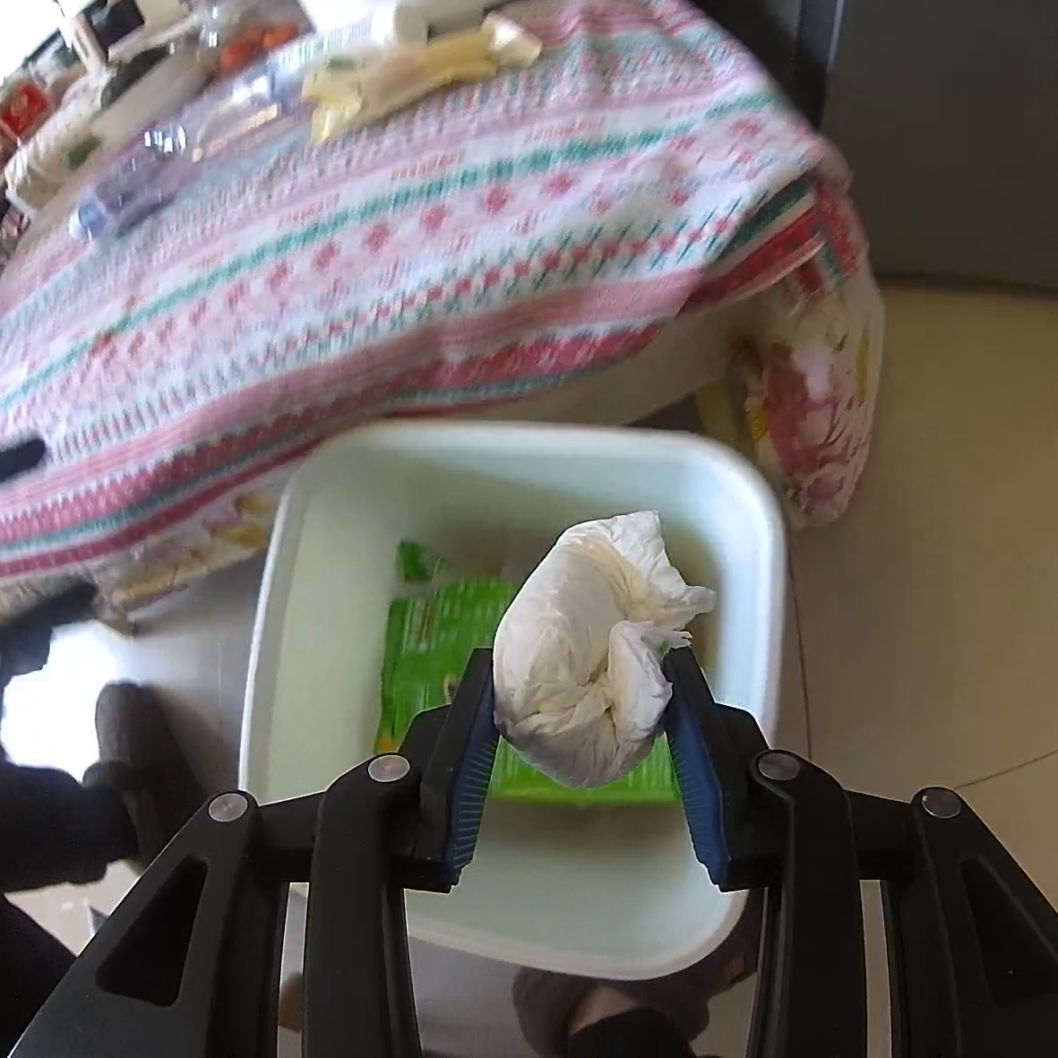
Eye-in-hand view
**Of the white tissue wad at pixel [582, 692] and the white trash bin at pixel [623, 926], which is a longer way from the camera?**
The white trash bin

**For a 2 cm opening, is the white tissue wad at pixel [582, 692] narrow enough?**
No

